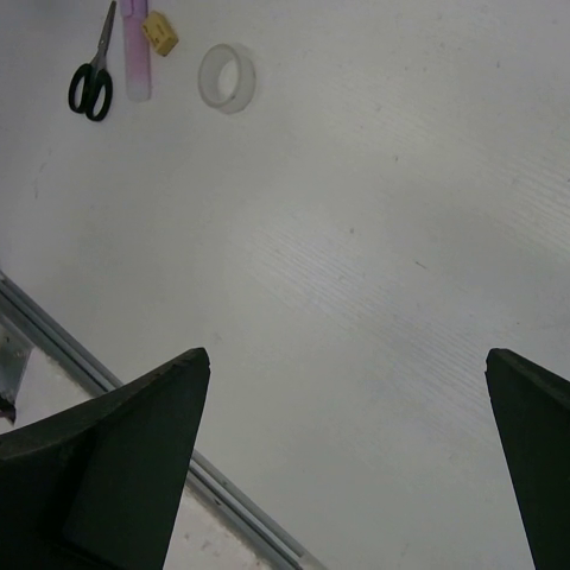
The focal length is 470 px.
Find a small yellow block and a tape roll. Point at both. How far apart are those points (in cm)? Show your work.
Small yellow block: pixel (157, 29), depth ~ 42.4 cm
Tape roll: pixel (222, 54), depth ~ 40.1 cm
Gap across the image ~ 7.5 cm
Depth gap = 42.4 - 40.1 = 2.3 cm
Distance = sqrt(gap across the image**2 + depth gap**2) = sqrt(7.5**2 + 2.3**2) = 7.8 cm
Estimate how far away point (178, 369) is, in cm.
12.6
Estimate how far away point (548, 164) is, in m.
0.310
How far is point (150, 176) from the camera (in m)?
0.456
